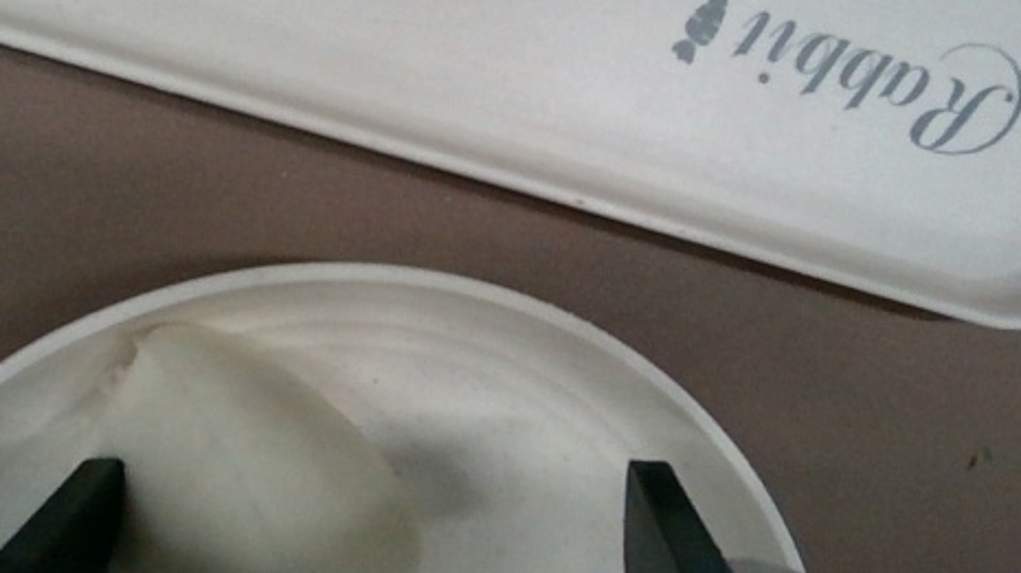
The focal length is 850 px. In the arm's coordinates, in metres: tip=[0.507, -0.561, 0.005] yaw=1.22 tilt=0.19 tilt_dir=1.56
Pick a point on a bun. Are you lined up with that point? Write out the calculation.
Bun: at (249, 499)
Where the gripper would land: (377, 511)
Error right in the picture ≈ -0.023 m
Error up in the picture ≈ 0.016 m
Picture right, in the arm's axes = (cos(yaw), sin(yaw)) = (cos(1.22), sin(1.22)) = (0.344, 0.939)
Picture up, in the arm's axes = (-sin(yaw), cos(yaw)) = (-0.939, 0.344)
Move = error right × picture right + error up × picture up = -0.023 × (0.344, 0.939) + 0.016 × (-0.939, 0.344) = (-0.023, -0.016) m
New position = tip + move = (0.507, -0.561) + (-0.023, -0.016) = (0.484, -0.577) m
Length of the move = √((-0.023)² + (-0.016)²) = 0.028 m
Lined up (within 0.02 m)? 0.028 ≥ 0.02, so no
